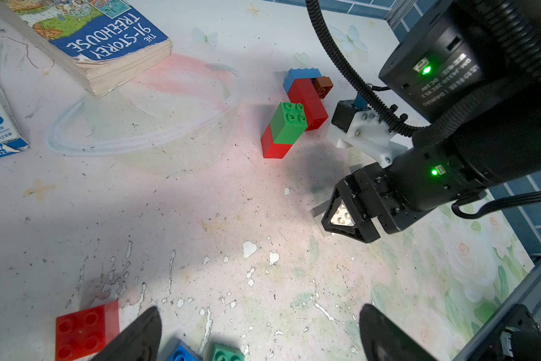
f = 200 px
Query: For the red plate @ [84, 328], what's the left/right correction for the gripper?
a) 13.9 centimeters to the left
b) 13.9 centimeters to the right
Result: a
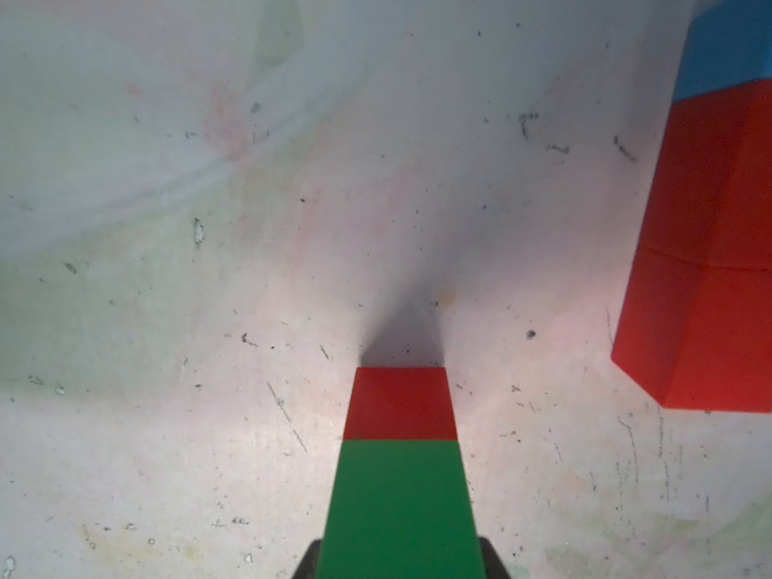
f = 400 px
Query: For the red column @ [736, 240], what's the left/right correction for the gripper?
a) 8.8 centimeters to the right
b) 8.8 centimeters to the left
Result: a
